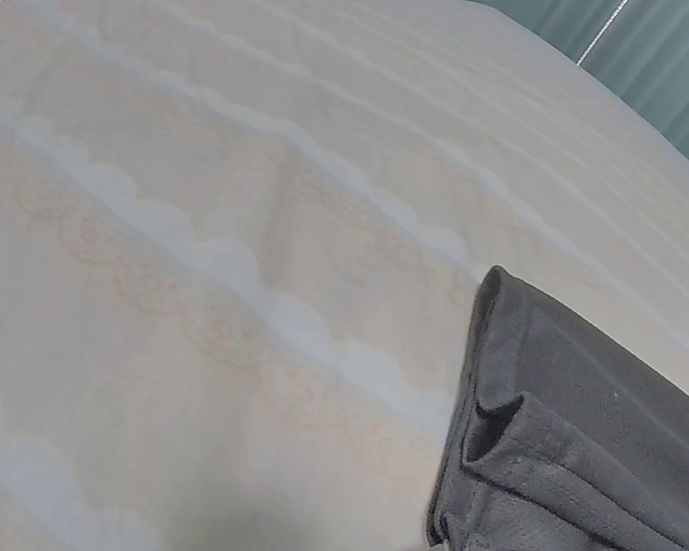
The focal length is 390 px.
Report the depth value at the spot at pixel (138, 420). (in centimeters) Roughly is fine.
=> I'd estimate 9 cm.
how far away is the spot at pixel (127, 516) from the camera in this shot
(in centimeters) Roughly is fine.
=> 8 cm.
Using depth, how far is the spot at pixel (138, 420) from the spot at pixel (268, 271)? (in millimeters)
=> About 60 mm apart.
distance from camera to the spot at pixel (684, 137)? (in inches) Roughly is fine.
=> 43 in or so.
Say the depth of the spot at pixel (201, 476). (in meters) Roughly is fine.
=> 0.09 m or so.
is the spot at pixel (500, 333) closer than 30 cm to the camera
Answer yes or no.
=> Yes
